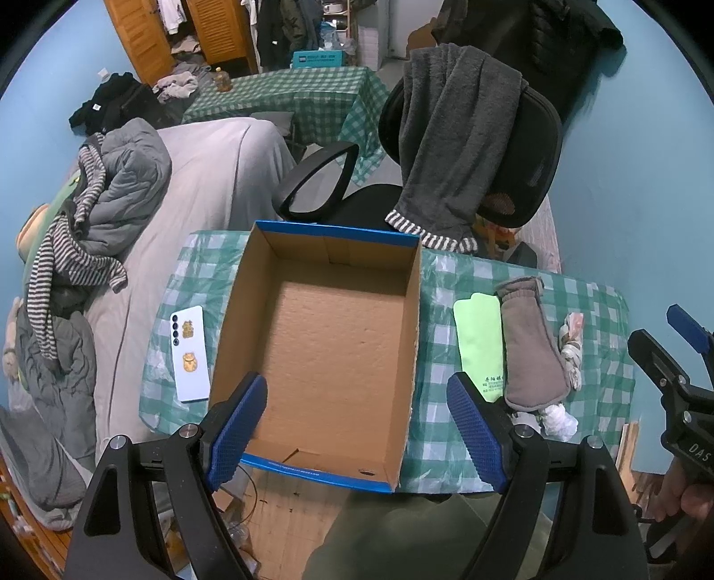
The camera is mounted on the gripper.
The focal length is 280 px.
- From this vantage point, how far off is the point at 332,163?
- Depth: 1431 mm.
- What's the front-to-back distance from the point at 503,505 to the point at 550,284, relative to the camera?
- Approximately 374 mm.
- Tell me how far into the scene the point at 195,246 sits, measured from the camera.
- The camera is 466 mm from the point at 195,246.
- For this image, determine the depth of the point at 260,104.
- Looks like 1183 mm.
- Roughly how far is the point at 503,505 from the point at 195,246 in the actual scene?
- Straight line: 570 mm.
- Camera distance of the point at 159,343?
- Around 401 mm.
